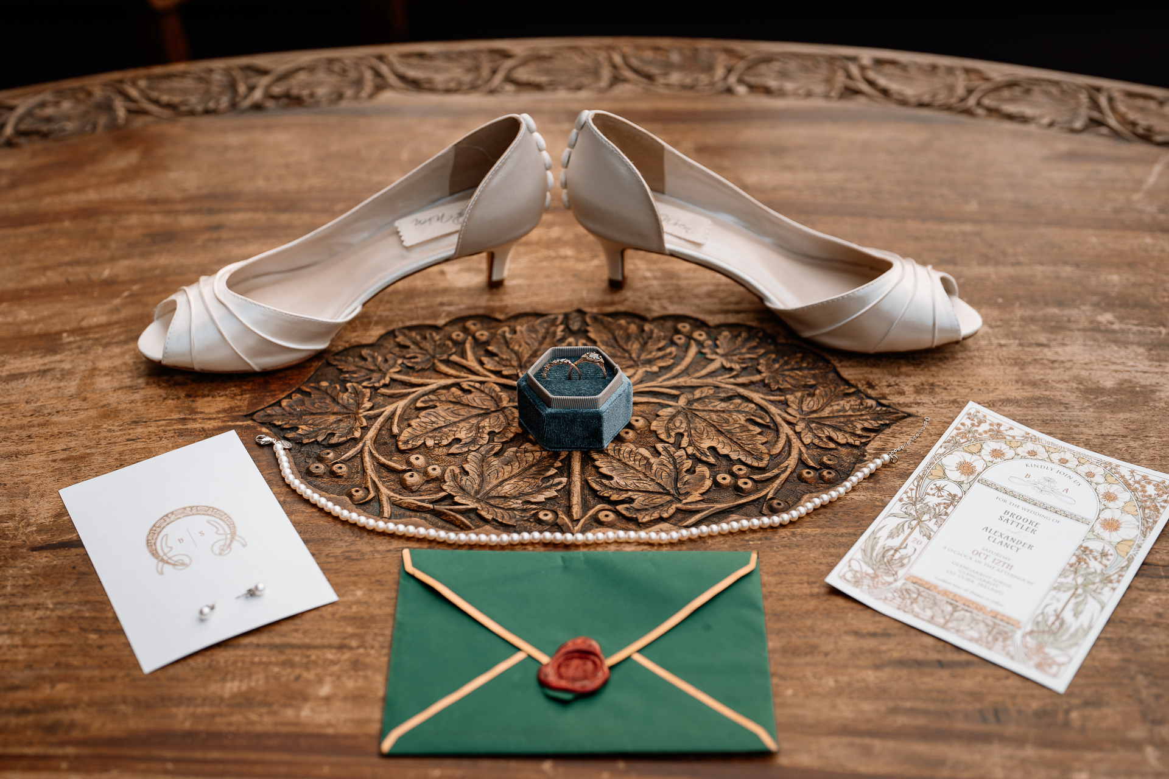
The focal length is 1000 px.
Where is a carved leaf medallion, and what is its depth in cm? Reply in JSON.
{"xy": [655, 465], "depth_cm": 52.8}
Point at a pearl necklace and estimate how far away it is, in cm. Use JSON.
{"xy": [574, 538], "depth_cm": 49.1}
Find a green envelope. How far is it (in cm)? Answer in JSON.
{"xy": [556, 608], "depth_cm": 46.2}
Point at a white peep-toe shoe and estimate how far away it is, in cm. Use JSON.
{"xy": [753, 244], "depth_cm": 65.3}
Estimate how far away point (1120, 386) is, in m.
0.572
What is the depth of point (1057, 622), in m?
0.459
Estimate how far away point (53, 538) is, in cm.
49.6
